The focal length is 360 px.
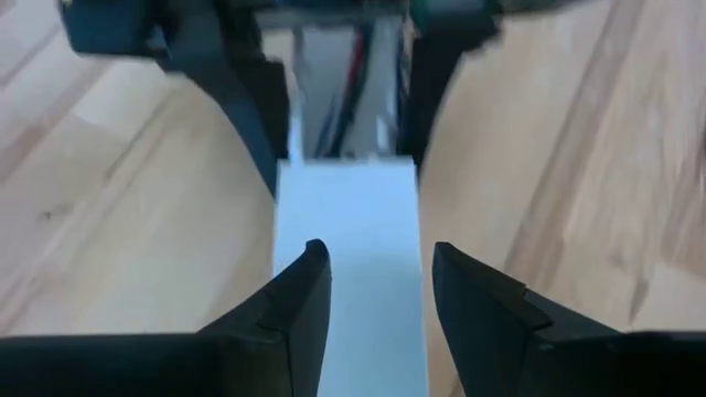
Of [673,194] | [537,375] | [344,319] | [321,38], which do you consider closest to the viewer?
[537,375]

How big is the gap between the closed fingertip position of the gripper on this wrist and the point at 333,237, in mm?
21

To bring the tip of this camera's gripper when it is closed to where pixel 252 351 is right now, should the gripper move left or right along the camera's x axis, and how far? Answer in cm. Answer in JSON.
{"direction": "left", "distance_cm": 2.3}

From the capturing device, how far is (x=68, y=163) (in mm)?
191

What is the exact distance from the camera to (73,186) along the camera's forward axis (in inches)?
7.34

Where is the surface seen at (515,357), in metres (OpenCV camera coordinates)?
(0.029, 0.028, 0.064)

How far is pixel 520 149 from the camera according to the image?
7.57 inches

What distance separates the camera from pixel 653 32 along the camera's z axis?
218 millimetres

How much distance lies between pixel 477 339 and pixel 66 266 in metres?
0.19

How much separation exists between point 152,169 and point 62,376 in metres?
0.17

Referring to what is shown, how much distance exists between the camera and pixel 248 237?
0.18 meters

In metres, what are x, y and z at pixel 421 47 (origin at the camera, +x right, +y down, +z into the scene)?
(0.023, -0.049, 0.117)

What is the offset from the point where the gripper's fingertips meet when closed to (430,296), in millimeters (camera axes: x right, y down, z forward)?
(26, 26, 58)

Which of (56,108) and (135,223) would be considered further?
(56,108)

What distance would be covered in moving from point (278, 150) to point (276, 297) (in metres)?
0.09

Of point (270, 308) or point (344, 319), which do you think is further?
point (344, 319)

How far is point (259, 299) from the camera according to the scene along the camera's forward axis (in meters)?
0.07

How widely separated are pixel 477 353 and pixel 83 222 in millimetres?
193

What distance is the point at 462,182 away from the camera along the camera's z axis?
18.6 centimetres

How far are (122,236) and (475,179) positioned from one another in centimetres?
18.0

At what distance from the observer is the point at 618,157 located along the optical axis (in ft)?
0.62

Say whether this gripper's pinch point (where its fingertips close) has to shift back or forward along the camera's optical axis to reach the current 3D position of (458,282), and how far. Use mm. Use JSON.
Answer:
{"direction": "back", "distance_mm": 22}

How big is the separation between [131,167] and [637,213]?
262 millimetres

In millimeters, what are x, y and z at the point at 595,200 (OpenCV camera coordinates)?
(124, 0, 182)

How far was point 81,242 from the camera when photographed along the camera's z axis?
177 mm

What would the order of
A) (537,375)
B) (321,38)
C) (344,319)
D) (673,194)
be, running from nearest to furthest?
1. (537,375)
2. (344,319)
3. (321,38)
4. (673,194)

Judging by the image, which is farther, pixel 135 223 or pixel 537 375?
pixel 135 223
